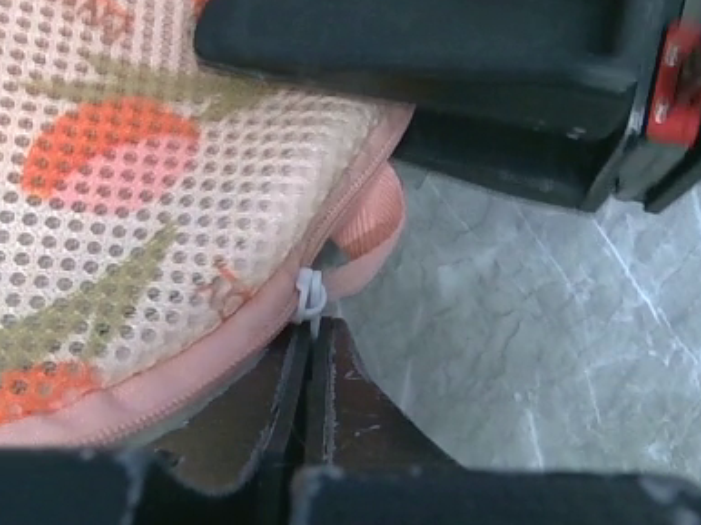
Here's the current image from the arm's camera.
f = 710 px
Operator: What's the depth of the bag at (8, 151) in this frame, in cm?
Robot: Its depth is about 12.1 cm.
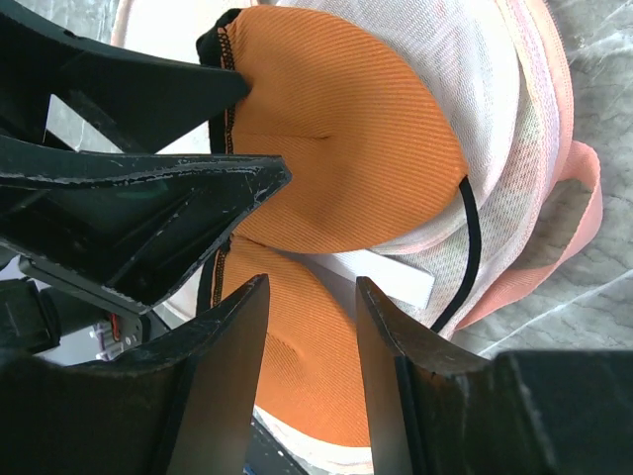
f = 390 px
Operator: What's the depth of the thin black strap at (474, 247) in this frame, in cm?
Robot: Its depth is about 16.3 cm.
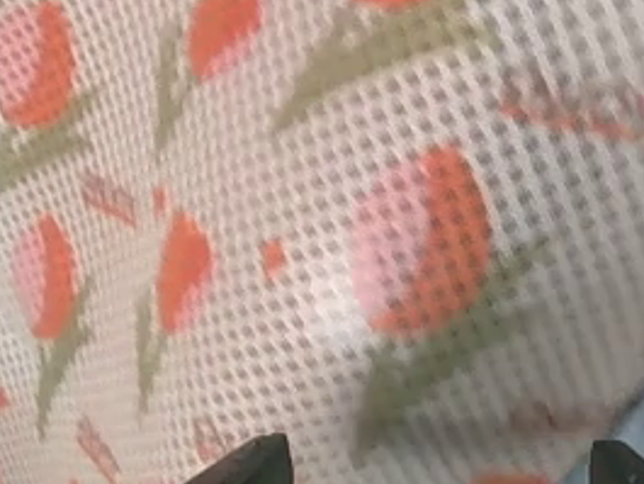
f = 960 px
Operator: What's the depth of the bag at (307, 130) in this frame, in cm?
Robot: Its depth is about 15.2 cm.
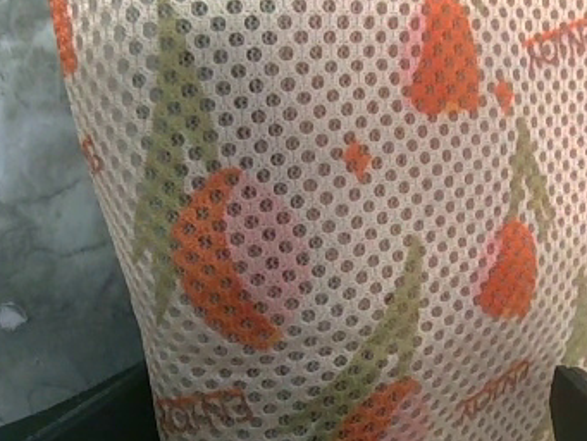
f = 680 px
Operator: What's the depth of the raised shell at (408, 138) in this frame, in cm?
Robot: Its depth is about 11.8 cm.
